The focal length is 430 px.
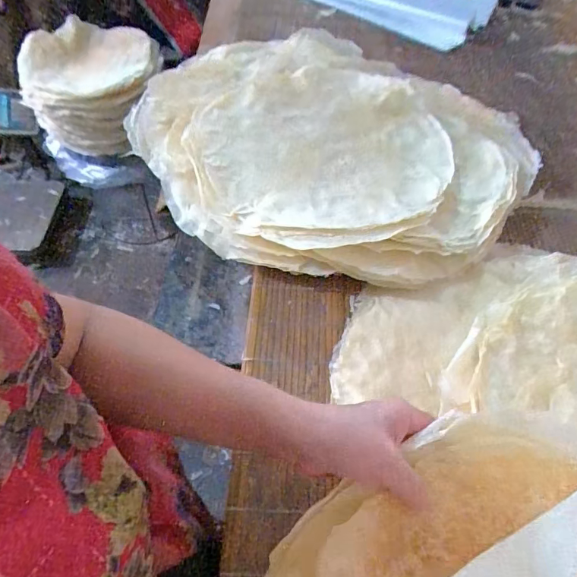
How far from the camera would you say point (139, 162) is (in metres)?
1.217

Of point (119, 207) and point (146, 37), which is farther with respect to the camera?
point (119, 207)

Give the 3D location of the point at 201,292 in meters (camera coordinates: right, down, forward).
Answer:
(-0.110, 0.005, 0.540)

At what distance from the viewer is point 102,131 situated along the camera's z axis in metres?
1.151

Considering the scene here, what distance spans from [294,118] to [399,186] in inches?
7.85

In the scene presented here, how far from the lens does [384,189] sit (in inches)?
22.22

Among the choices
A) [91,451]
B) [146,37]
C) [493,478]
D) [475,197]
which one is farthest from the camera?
[146,37]

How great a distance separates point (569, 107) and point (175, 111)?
68.8 centimetres

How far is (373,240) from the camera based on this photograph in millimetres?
486

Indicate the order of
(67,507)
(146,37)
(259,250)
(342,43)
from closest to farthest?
(67,507), (259,250), (342,43), (146,37)

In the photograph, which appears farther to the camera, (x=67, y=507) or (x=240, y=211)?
(x=240, y=211)

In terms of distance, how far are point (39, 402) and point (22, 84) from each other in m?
1.278

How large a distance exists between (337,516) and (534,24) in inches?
43.02

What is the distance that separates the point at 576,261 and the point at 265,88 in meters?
0.497

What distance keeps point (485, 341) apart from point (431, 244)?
0.128 metres

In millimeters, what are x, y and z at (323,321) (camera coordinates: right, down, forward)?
(42, 39, 504)

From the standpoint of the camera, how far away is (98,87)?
1092 millimetres

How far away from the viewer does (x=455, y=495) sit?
301 mm

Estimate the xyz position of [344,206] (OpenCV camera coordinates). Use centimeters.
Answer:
(7.0, -10.2, 53.4)

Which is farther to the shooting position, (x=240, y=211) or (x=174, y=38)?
(x=174, y=38)

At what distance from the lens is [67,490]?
0.210 m

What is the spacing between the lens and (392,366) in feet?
1.533

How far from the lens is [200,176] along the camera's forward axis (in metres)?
0.545
